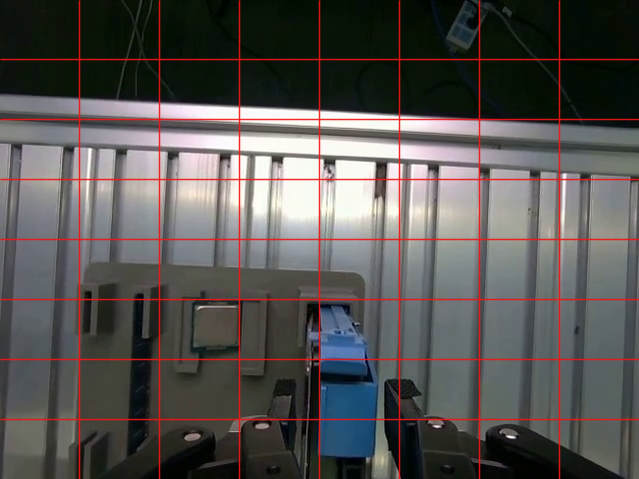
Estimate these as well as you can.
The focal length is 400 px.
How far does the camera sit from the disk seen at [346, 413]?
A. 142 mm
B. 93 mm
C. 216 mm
A. 142 mm

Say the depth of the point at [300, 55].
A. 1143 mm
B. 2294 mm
A. 1143 mm

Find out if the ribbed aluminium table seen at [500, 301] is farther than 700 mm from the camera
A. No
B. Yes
A. No

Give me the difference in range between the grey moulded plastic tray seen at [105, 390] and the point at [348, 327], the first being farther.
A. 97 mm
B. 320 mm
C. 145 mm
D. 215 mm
A. 97 mm

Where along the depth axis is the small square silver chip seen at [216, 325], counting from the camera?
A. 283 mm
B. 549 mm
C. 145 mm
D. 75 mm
A. 283 mm

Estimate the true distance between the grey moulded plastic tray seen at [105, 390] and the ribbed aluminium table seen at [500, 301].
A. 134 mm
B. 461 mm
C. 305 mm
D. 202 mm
C. 305 mm

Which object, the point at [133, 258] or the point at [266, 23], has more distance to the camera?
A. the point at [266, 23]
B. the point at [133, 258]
A. the point at [266, 23]

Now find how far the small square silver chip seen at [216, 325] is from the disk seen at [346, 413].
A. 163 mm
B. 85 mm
A. 163 mm

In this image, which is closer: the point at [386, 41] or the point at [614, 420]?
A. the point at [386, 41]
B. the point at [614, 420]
B. the point at [614, 420]

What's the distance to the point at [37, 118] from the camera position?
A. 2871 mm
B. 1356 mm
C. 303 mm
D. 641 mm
C. 303 mm

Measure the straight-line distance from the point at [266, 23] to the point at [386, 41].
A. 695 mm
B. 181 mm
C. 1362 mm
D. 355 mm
D. 355 mm

